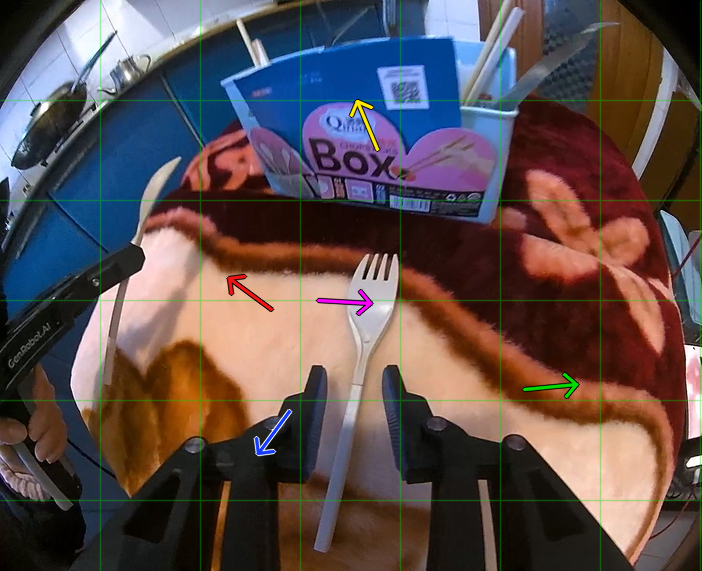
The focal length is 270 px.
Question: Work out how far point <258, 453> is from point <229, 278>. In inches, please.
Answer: 5.5 in.

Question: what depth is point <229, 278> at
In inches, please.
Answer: 6.9 in.

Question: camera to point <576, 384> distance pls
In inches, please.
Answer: 4.0 in.

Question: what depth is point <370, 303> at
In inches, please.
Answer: 5.4 in.

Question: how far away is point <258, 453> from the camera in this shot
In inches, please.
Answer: 2.5 in.

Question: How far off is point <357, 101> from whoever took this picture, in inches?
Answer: 4.0 in.

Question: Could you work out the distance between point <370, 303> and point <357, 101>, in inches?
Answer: 4.1 in.

